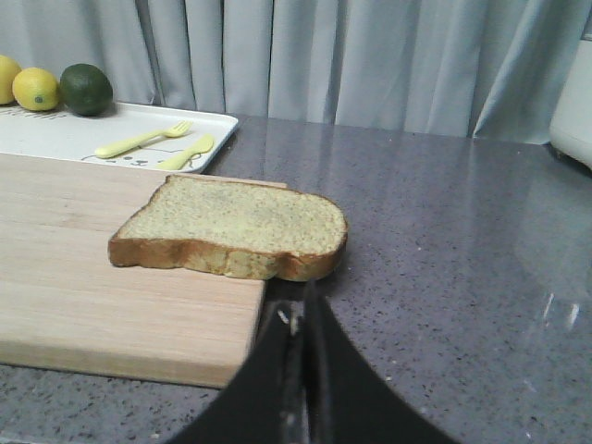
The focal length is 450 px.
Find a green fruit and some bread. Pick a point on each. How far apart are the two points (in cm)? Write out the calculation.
Green fruit: at (85, 88), depth ~ 60.7 cm
Bread: at (245, 230), depth ~ 29.2 cm
Offset across the image ~ 30.0 cm
Depth offset = 60.7 - 29.2 = 31.5 cm
Total distance = sqrt(offset across the image**2 + depth offset**2) = sqrt(30.0**2 + 31.5**2) = 43.5 cm
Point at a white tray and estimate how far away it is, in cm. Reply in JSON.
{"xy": [54, 134], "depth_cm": 54.6}
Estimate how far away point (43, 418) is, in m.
0.193
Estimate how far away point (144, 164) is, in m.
0.482
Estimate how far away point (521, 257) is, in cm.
37.0
